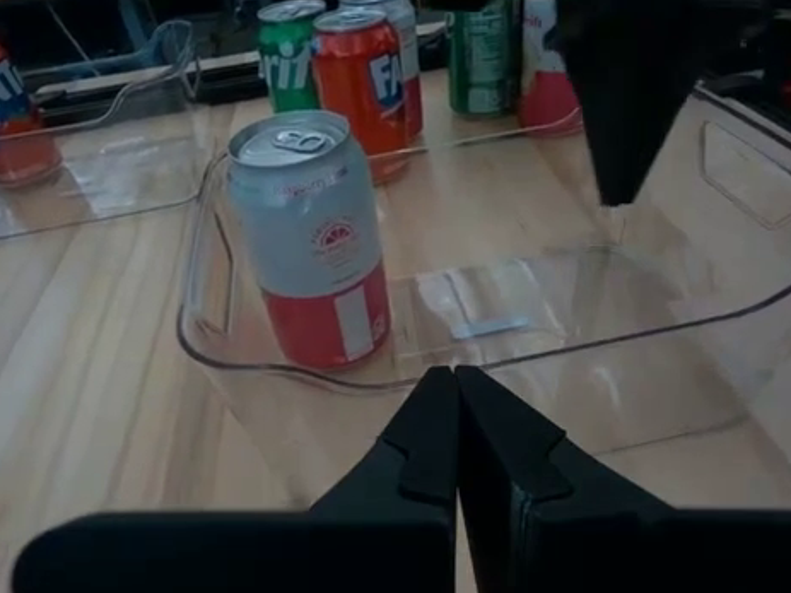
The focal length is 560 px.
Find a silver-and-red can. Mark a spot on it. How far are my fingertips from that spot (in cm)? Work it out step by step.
Where the fingertips would meet: at (446, 394), depth ≈ 11.0 cm
Silver-and-red can: at (301, 192), depth ≈ 22.8 cm
Ahead = object depth - fingertip depth = 22.8 - 11.0 = 11.8 cm
Right of the fingertips ≈ -4.9 cm
Down from the fingertips ≈ -6.2 cm
Total distance = sqrt(ahead^2 + right^2 + down^2) = sqrt(11.8^2 + (-4.9)^2 + (-6.2)^2) = 14.2 cm
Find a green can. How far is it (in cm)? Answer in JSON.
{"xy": [286, 17], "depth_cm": 41.1}
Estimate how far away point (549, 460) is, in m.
0.067
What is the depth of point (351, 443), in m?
0.269
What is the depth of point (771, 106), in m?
0.491
